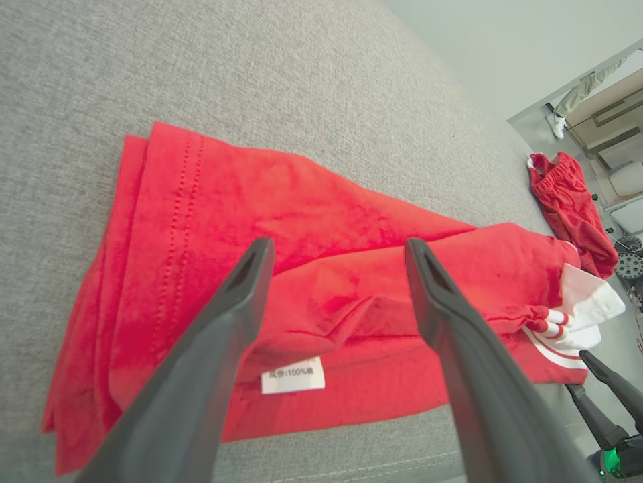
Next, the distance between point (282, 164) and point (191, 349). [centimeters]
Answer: 9.5 cm
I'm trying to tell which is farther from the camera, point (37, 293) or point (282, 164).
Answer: Point (282, 164)
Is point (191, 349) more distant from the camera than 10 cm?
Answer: No
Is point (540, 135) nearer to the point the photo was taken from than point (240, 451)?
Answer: No
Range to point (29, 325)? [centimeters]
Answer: 10.3 cm
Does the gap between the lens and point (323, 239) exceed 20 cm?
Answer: No
